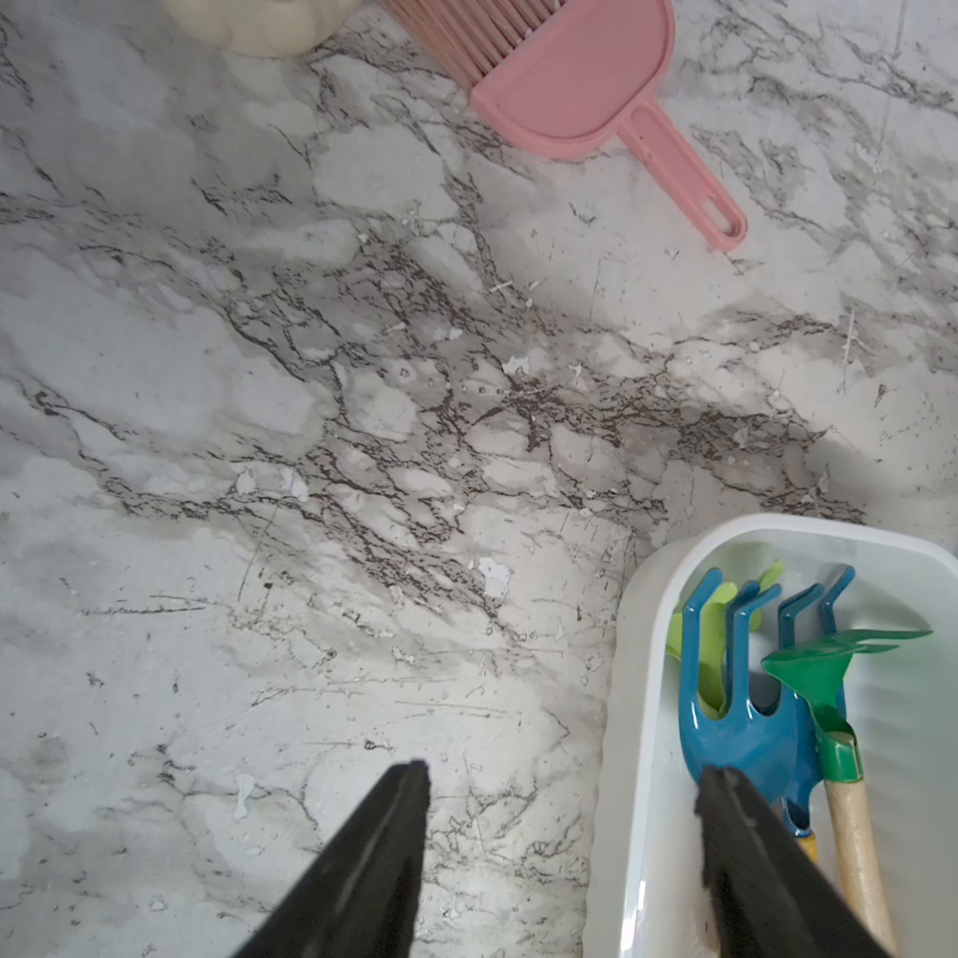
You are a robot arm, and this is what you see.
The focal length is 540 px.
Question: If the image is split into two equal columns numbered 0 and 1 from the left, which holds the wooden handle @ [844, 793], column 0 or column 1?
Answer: column 1

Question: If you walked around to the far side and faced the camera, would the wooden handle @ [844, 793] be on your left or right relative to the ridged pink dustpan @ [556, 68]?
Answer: left

